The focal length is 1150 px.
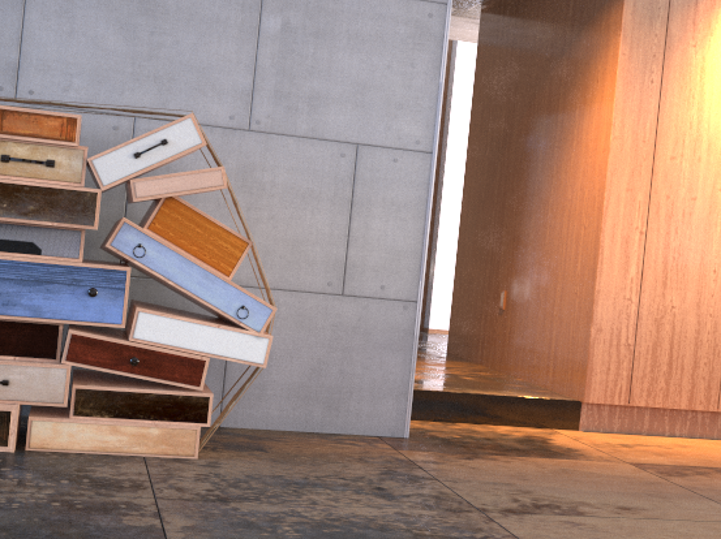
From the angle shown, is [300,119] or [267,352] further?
[300,119]

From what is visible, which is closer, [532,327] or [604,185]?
[604,185]

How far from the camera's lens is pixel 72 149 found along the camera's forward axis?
424cm

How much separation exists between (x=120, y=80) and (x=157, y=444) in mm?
1643

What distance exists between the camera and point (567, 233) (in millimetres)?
6509

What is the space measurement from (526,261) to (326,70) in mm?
2354

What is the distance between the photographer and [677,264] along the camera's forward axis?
621cm

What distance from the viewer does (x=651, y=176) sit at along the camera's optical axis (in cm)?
615

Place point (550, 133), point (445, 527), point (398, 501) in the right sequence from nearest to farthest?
point (445, 527)
point (398, 501)
point (550, 133)

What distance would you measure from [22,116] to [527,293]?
3681 millimetres

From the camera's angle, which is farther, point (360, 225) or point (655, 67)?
point (655, 67)

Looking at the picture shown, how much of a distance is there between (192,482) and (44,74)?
6.54 ft

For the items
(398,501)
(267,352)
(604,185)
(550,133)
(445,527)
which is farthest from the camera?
(550,133)

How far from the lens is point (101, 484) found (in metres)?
3.80

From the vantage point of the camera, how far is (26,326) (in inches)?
169

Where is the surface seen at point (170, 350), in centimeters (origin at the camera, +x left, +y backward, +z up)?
(72, -437, -31)

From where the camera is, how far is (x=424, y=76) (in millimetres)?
5327

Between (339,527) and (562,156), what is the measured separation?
3.68 m

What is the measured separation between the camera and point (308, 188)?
17.1 feet

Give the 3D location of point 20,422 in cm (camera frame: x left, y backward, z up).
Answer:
(132, -450, -59)

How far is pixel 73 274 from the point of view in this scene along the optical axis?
14.0 feet

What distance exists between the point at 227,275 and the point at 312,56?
126 cm

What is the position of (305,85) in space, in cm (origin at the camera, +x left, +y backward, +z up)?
(25, -520, 83)
